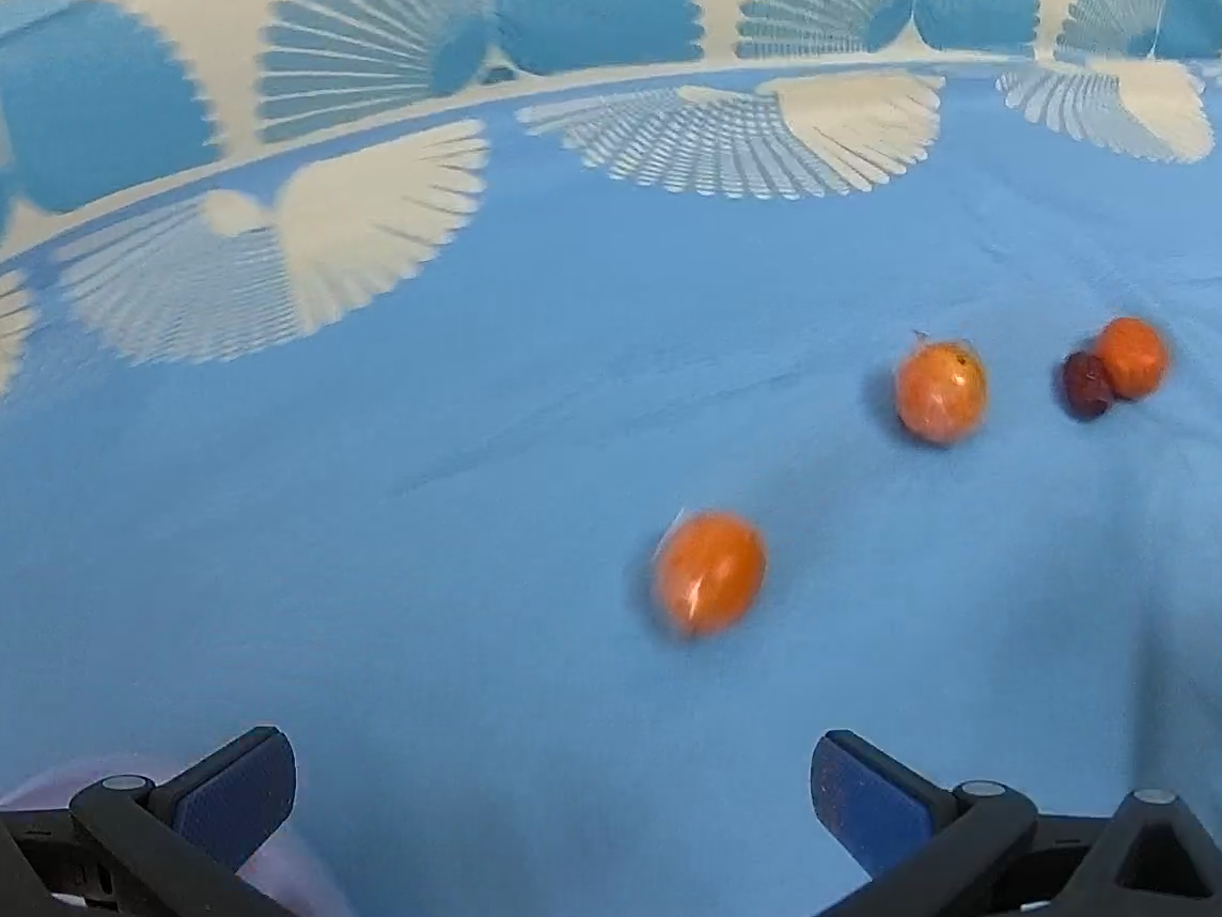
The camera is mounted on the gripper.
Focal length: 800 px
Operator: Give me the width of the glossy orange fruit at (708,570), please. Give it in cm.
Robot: I'd estimate 4 cm.
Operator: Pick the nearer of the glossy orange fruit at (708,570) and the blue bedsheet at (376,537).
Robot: The glossy orange fruit, it seems.
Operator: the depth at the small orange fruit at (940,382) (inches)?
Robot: 11 in, roughly.
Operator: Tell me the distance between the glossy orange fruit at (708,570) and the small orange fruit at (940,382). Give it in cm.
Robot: My estimate is 12 cm.
